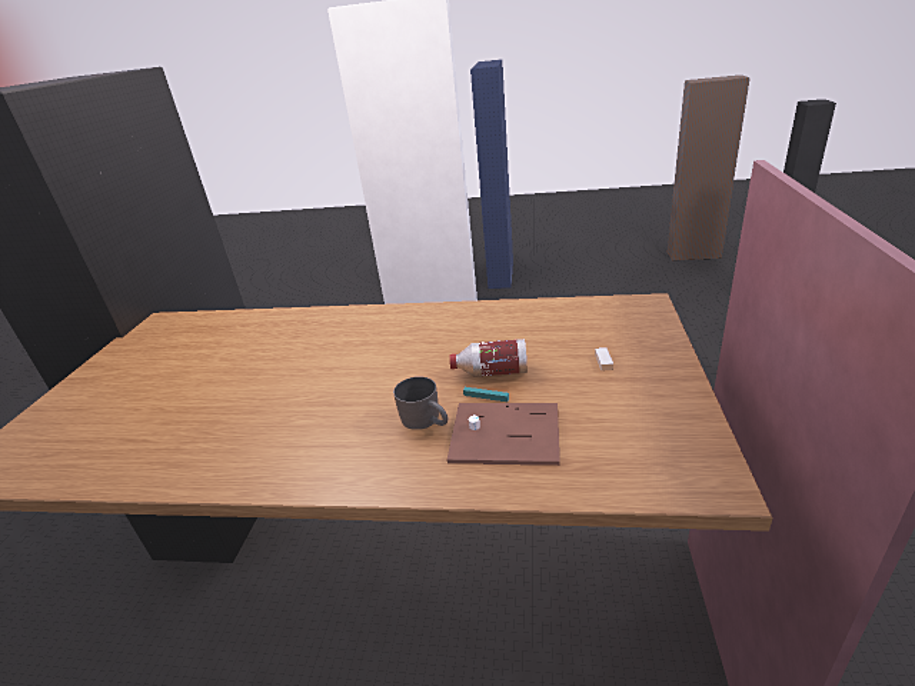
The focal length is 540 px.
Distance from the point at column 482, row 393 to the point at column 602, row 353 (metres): 0.260 m
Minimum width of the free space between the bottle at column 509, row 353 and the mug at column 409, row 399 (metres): 0.087 m
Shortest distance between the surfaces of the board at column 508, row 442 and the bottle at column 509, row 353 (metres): 0.075 m
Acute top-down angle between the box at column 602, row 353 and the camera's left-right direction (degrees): 90°
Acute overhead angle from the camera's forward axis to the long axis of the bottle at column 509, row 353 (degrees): 86°
